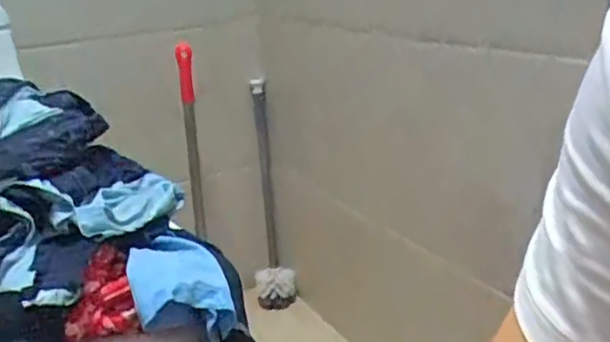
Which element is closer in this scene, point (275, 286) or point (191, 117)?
point (191, 117)

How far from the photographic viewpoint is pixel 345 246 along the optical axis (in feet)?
4.472

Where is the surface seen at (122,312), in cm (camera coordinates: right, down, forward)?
(-15.1, 11.8, 53.3)

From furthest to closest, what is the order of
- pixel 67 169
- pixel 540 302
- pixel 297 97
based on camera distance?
pixel 297 97 > pixel 67 169 > pixel 540 302

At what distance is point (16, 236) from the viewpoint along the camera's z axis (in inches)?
20.59

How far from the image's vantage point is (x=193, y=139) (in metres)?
1.107

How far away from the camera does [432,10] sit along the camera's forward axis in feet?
2.564

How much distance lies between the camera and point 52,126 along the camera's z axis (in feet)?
1.874

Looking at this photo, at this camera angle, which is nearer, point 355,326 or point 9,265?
point 9,265

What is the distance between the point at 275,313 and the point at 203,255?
0.739 metres

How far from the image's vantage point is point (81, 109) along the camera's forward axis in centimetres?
60.4

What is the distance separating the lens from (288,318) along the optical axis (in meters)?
1.294

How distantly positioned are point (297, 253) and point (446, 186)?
501mm

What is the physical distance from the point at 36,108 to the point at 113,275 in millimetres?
168

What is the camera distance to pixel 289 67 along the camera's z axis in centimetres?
118.9

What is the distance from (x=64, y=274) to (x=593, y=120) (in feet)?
1.410

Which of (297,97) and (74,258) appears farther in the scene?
(297,97)

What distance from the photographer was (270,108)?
1199mm

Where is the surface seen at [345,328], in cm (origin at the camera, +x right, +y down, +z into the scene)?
(8.7, 34.0, 139.1)

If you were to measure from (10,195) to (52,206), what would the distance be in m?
0.032

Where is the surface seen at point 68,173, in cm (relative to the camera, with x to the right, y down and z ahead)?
(-20.6, 0.2, 56.1)

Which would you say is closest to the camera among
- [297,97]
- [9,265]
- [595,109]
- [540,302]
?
[595,109]

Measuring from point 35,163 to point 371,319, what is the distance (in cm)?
99.9
